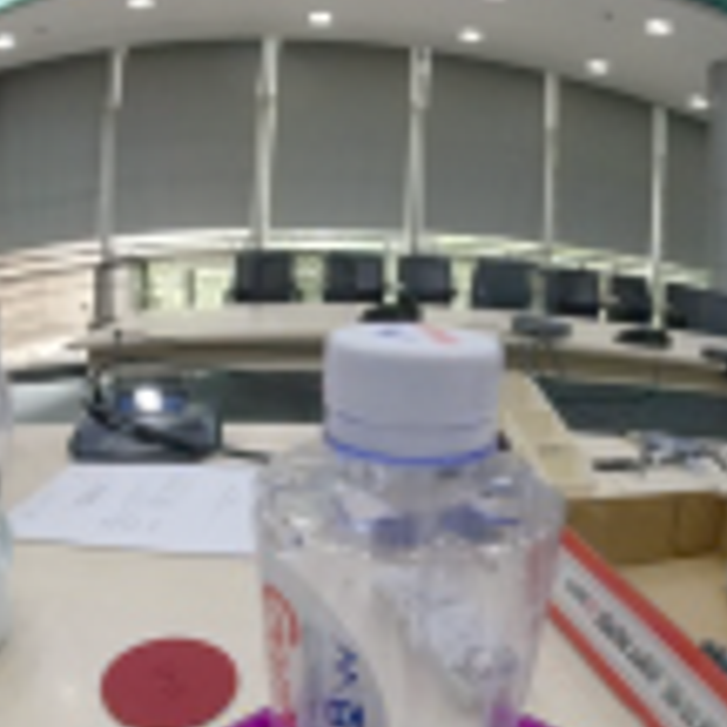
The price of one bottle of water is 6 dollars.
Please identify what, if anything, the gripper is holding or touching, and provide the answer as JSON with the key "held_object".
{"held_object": "clear plastic bottle with a white cap"}
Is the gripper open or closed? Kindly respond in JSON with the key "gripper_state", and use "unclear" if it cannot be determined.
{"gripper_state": "closed"}
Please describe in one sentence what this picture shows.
The picture shows a clear plastic bottle with a white cap in front of a pale table bearing a sheet of paper, a red disc and a box, with a row of dark chairs and grey window blinds in the background.
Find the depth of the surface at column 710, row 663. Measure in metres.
0.24 m.
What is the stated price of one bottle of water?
6 dollars
